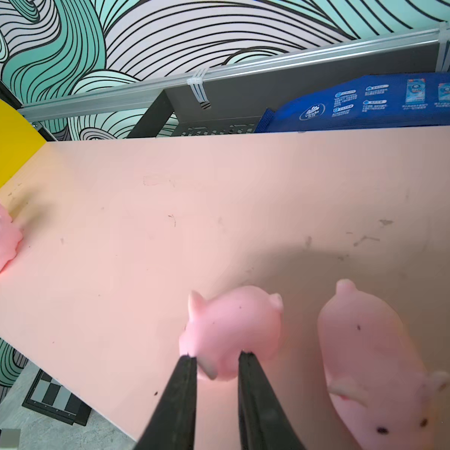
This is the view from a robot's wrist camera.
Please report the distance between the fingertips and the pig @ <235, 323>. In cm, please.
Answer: 1.7 centimetres
